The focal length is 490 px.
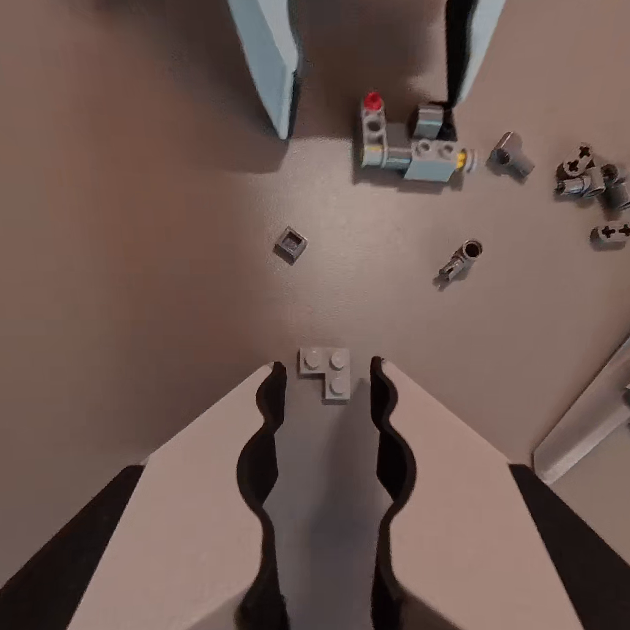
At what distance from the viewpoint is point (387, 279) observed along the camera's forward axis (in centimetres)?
17.1

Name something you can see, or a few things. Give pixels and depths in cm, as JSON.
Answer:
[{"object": "L-shaped plate", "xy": [326, 373], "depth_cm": 15.6}]

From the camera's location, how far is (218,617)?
6.0 cm

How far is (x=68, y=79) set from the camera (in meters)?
0.174

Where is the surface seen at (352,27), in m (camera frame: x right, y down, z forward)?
(0.014, -0.096, 0.196)

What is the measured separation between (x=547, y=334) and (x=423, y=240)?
0.055 metres

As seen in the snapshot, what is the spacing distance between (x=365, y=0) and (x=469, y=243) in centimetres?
9.5

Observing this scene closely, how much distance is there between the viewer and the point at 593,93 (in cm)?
20.5

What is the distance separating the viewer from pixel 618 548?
0.508 ft

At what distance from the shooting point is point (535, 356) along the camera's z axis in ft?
0.562

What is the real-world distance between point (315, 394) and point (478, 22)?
0.118 m

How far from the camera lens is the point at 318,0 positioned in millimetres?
197

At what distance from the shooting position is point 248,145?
17.7cm

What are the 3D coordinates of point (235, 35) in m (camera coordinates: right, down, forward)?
(-0.026, -0.089, 0.188)
